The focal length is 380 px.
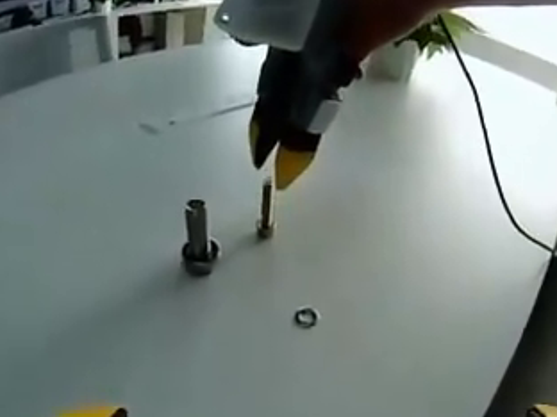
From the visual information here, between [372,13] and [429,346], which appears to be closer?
[372,13]

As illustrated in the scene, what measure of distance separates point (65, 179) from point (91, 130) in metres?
0.16

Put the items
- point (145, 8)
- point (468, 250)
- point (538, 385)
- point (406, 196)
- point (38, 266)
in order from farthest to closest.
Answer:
point (145, 8), point (406, 196), point (468, 250), point (38, 266), point (538, 385)

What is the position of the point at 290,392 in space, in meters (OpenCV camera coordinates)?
(0.006, 0.127, 0.240)

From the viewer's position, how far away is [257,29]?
234 mm

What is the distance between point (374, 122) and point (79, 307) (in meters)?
0.59

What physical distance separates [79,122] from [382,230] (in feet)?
1.84

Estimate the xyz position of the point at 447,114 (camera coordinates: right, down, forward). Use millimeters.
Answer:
(386, -228, 805)

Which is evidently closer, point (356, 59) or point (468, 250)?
point (356, 59)

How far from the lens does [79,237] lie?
1.180ft

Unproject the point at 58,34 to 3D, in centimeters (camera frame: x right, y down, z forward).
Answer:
(-65.1, -52.3, 89.1)

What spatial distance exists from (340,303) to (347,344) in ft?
0.14

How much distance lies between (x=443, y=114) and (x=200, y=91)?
541 mm

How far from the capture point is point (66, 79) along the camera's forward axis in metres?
0.88

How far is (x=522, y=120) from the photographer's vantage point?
3.021 ft

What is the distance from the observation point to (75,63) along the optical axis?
36.48 inches

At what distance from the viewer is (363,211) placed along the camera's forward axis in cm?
43.4

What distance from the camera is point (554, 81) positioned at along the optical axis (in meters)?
2.06

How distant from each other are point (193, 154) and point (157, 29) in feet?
10.37

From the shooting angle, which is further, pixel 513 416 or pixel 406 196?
pixel 406 196

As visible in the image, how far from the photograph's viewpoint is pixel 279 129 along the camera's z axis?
336 mm

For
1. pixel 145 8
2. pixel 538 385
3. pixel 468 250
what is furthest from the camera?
pixel 145 8

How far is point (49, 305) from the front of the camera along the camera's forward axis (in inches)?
11.15
